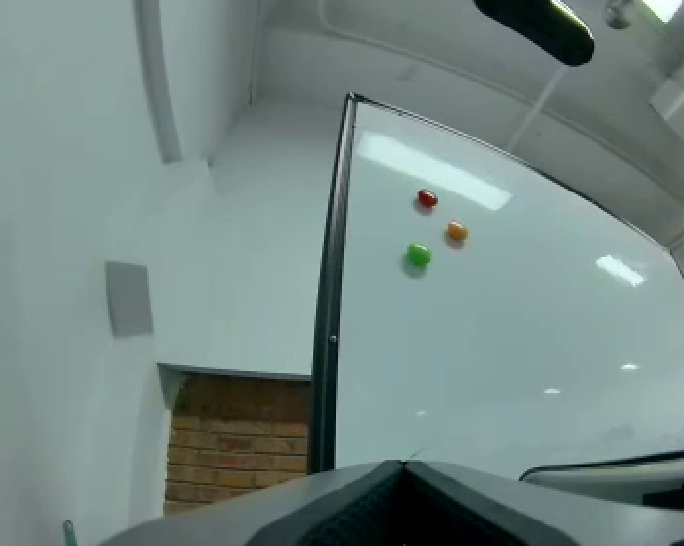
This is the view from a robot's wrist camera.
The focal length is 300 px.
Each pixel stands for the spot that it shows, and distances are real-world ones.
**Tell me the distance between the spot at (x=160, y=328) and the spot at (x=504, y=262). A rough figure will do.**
Around 97 cm.

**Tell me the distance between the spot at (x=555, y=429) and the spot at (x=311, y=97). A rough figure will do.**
Around 205 cm.

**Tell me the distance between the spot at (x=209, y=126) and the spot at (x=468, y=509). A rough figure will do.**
Around 155 cm.

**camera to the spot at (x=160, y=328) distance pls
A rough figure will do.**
Around 89 cm.

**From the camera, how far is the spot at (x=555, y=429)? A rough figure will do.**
Around 23 cm.

